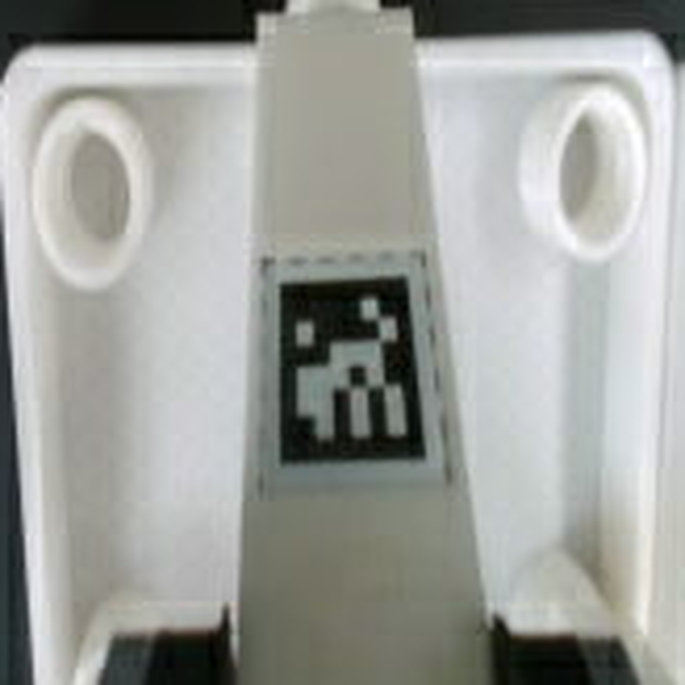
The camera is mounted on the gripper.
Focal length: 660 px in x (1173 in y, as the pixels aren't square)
**Question:** Work out how far the spot at pixel (18, 378) is from the camera's viewpoint. In centimetres, please. Round it.
**Answer:** 21 cm

**Question:** Work out how far the spot at pixel (48, 2) is from the camera's viewpoint. In centimetres, please. Round it.
**Answer:** 21 cm

**Question:** Work out how far the spot at pixel (620, 119) is from the camera's viewpoint. In centimetres, please. Round it.
**Answer:** 21 cm

**Question:** Work out how far the spot at pixel (202, 394) is from the camera's viewpoint. In centimetres, please. Round it.
**Answer:** 24 cm

**Question:** Work out how far the spot at pixel (2, 273) is from the camera's viewpoint. In centimetres, please. Round it.
**Answer:** 22 cm

**Question:** Work out how far the spot at pixel (43, 290) is from the camera's viewpoint. In centimetres, please. Round it.
**Answer:** 22 cm

